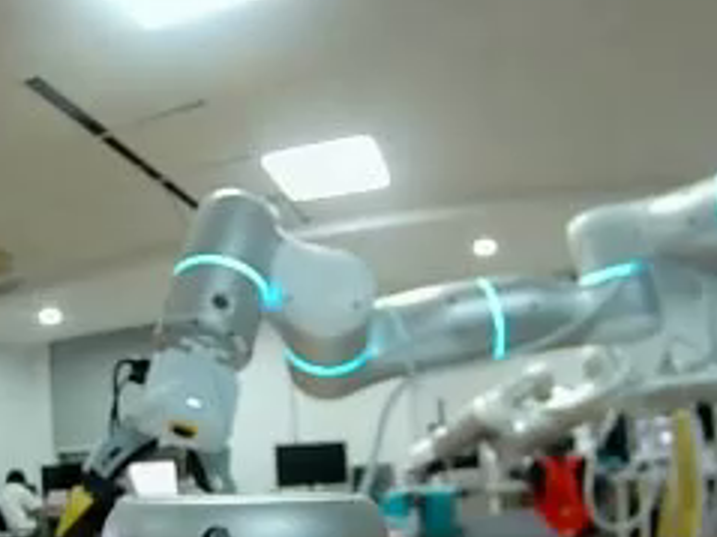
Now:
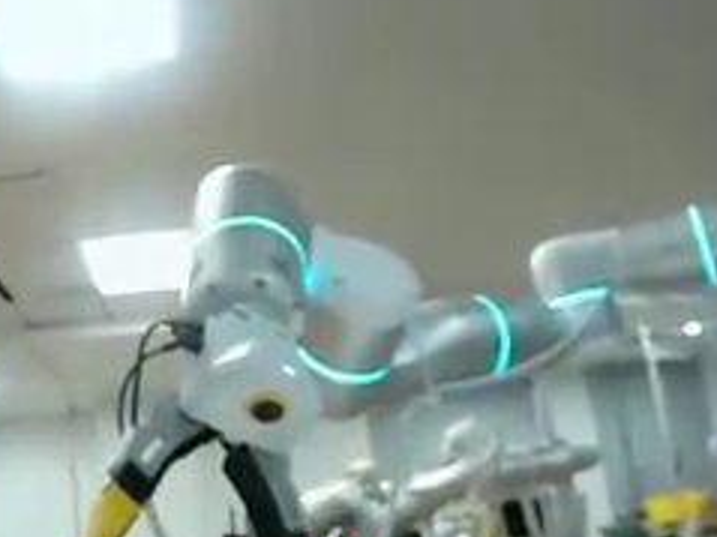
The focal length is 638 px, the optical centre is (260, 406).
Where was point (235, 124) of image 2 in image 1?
[382, 36]
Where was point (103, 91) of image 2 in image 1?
[241, 24]
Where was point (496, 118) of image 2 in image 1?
[649, 7]
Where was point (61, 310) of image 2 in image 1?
hidden
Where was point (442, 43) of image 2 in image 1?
out of view
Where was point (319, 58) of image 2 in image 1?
out of view
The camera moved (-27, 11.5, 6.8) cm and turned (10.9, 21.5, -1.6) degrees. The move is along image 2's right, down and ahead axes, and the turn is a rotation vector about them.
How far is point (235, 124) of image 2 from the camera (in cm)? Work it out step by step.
Match in image 1: (382, 36)
Lens distortion: too large to triangulate
Depth by eye: about 240.1 cm
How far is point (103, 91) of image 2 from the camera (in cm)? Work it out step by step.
Match in image 1: (241, 24)
Lens distortion: too large to triangulate
Depth by eye: about 209.9 cm
